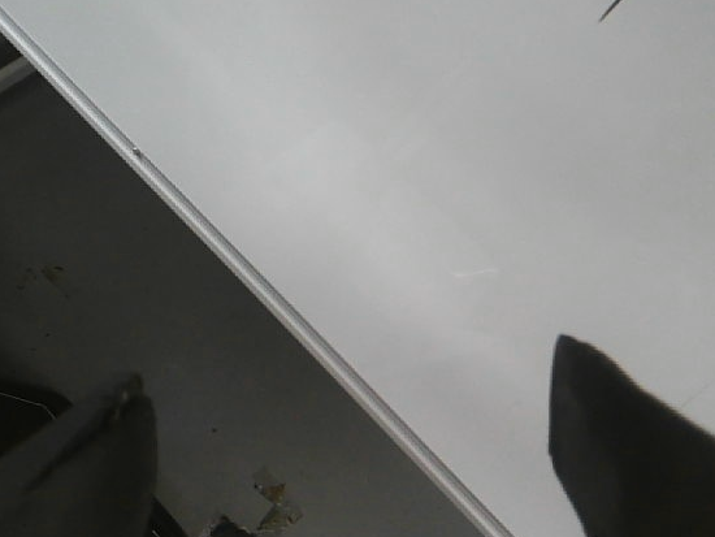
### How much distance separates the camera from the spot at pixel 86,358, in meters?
1.102 meters.

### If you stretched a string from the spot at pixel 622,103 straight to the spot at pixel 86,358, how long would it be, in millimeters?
1029 millimeters.

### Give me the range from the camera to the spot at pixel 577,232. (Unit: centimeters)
31.6 centimeters.

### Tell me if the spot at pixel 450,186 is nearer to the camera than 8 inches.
No.

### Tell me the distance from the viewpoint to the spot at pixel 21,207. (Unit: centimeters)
116.5 centimeters.

